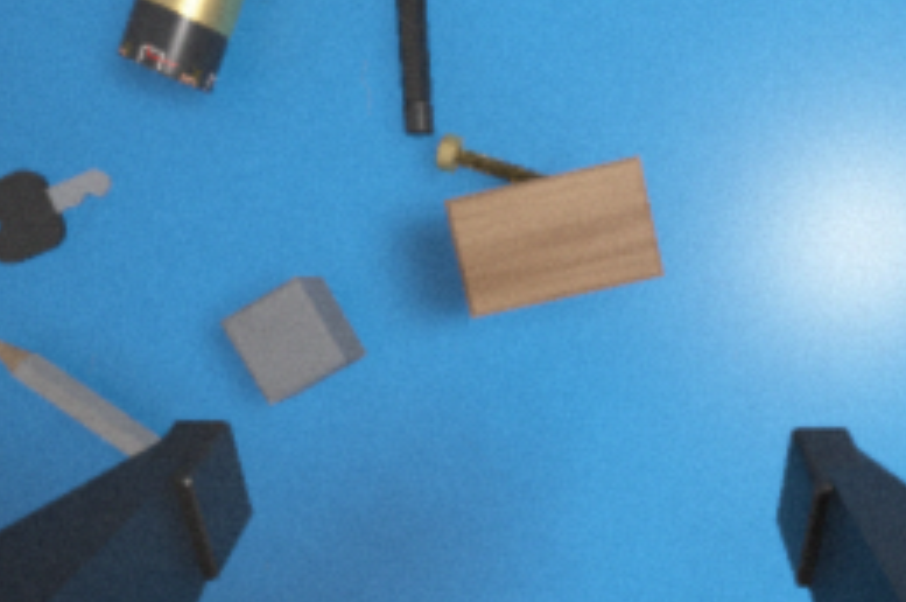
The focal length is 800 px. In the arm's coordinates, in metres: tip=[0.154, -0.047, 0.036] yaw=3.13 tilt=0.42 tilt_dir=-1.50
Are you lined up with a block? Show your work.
Block: pixel (554, 236)
Going straight down, the gripper lands at: (560, 373)
Gap right in the image ≈ 0.001 m
Gap up in the image ≈ 0.039 m
Image right, in the arm's axes = (cos(yaw), sin(yaw)) = (cos(3.13), sin(3.13)) = (-1.000, 0.012)
Image up, in the arm's axes = (-sin(yaw), cos(yaw)) = (-0.012, -1.000)
Move = gap right * image right + gap up * image up = 0.001 * (-1.000, 0.012) + 0.039 * (-0.012, -1.000) = (-0.001, -0.039) m
New position = tip + move = (0.154, -0.047) + (-0.001, -0.039) = (0.153, -0.086) m
Distance to move = sqrt((-0.001)^2 + (-0.039)^2) = 0.039 m
Lined up (within 0.02 m)? 0.039 >= 0.02, so no
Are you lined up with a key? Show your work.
Key: pixel (29, 211)
Going straight down, the gripper lands at: (560, 373)
Gap right in the image ≈ -0.167 m
Gap up in the image ≈ 0.048 m
Image right, in the arm's axes = (cos(yaw), sin(yaw)) = (cos(3.13), sin(3.13)) = (-1.000, 0.012)
Image up, in the arm's axes = (-sin(yaw), cos(yaw)) = (-0.012, -1.000)
Move = gap right * image right + gap up * image up = -0.167 * (-1.000, 0.012) + 0.048 * (-0.012, -1.000) = (0.166, -0.050) m
New position = tip + move = (0.154, -0.047) + (0.166, -0.050) = (0.320, -0.097) m
Distance to move = sqrt(0.166^2 + (-0.050)^2) = 0.173 m
Lined up (within 0.02 m)? 0.173 >= 0.02, so no
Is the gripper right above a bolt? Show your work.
Bolt: pixel (480, 162)
Going straight down, the gripper lands at: (560, 373)
Gap right in the image ≈ -0.024 m
Gap up in the image ≈ 0.063 m
Image right, in the arm's axes = (cos(yaw), sin(yaw)) = (cos(3.13), sin(3.13)) = (-1.000, 0.012)
Image up, in the arm's axes = (-sin(yaw), cos(yaw)) = (-0.012, -1.000)
Move = gap right * image right + gap up * image up = -0.024 * (-1.000, 0.012) + 0.063 * (-0.012, -1.000) = (0.023, -0.063) m
New position = tip + move = (0.154, -0.047) + (0.023, -0.063) = (0.177, -0.110) m
Distance to move = sqrt(0.023^2 + (-0.063)^2) = 0.067 m
Lined up (within 0.02 m)? 0.067 >= 0.02, so no
